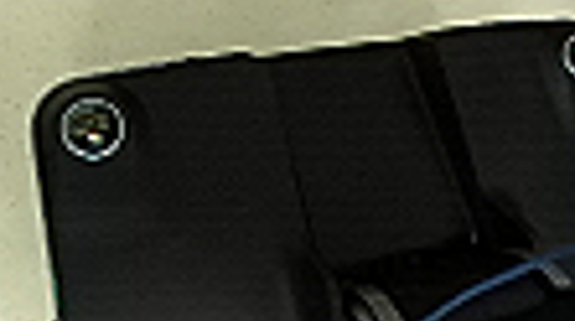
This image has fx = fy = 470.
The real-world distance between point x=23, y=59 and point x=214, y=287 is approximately 19 in.
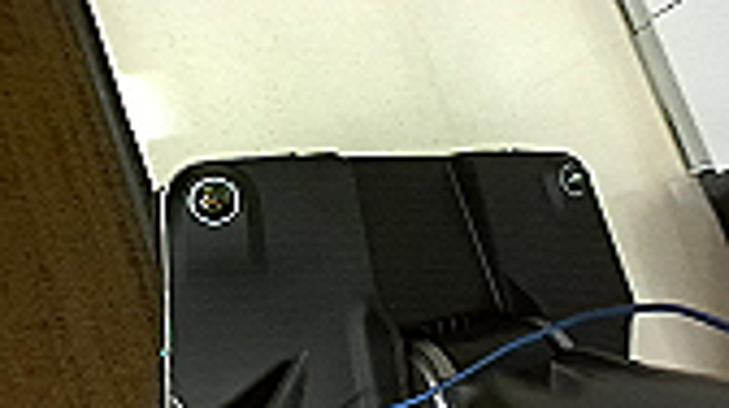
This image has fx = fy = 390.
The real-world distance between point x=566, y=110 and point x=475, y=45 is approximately 13 in.
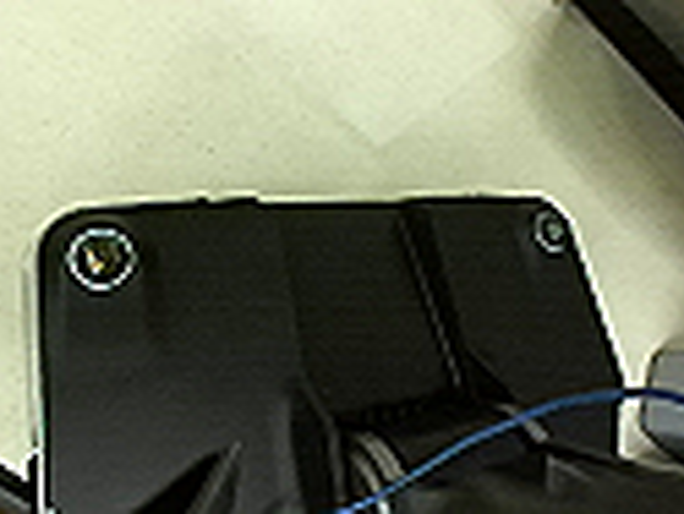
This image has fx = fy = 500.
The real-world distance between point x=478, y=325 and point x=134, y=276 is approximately 14 in.
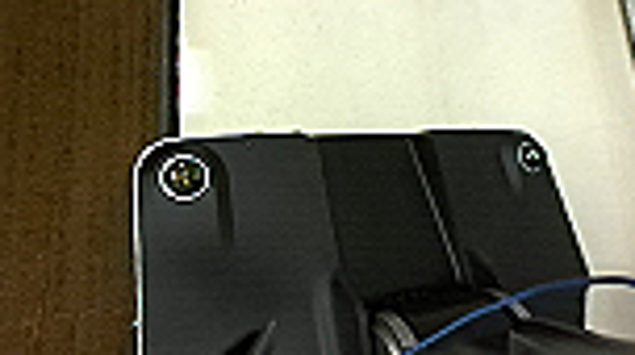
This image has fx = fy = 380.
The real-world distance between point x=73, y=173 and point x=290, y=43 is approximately 20 in.
